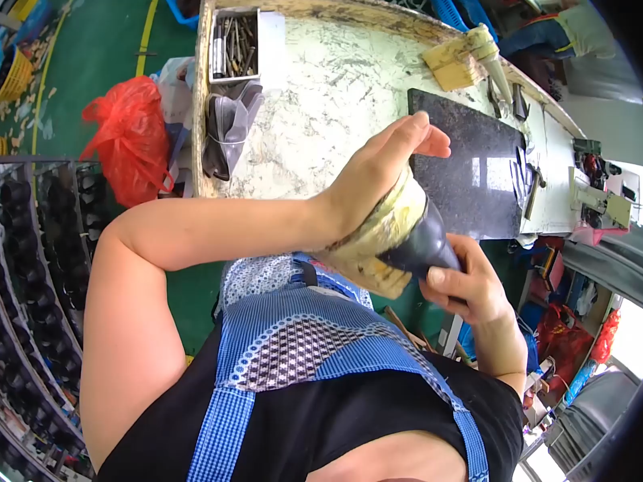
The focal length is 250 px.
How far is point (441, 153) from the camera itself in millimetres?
217

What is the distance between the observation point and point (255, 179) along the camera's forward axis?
461 millimetres

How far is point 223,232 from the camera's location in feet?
0.623

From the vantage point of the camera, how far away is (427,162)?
51.2 cm

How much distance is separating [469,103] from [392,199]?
0.602 meters

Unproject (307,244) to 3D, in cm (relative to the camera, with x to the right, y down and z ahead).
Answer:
(-1.1, 0.2, 19.6)

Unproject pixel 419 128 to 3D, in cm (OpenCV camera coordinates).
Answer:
(7.3, -8.0, 15.8)

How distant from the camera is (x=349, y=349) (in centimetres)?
20.6

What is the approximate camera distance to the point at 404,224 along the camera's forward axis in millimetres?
176

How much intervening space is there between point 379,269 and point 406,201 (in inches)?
3.89

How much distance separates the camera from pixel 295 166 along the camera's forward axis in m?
0.472

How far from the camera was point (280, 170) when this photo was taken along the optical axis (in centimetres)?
46.8

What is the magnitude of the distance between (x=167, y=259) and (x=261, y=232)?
0.089 metres

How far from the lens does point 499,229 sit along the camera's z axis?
61.7 cm

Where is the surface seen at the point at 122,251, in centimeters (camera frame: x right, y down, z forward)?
(-17.4, 1.0, 16.9)
